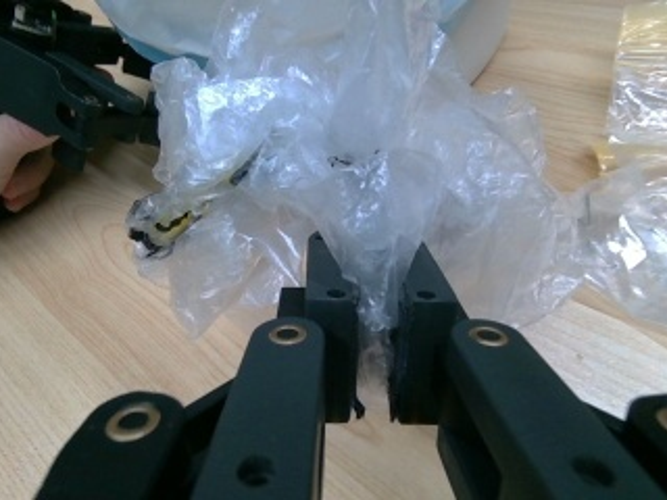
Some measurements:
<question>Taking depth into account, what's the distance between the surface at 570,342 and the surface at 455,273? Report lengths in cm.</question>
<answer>Straight line: 7 centimetres.</answer>
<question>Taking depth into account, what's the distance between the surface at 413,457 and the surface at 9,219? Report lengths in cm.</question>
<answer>Straight line: 25 centimetres.</answer>
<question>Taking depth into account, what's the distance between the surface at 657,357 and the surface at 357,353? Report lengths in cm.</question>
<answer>Straight line: 12 centimetres.</answer>
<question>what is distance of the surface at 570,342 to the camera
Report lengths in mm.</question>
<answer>Its depth is about 158 millimetres.</answer>
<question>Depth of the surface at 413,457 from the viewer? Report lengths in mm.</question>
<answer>I'd estimate 145 millimetres.</answer>
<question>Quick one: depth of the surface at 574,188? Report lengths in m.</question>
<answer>Maybe 0.20 metres.</answer>
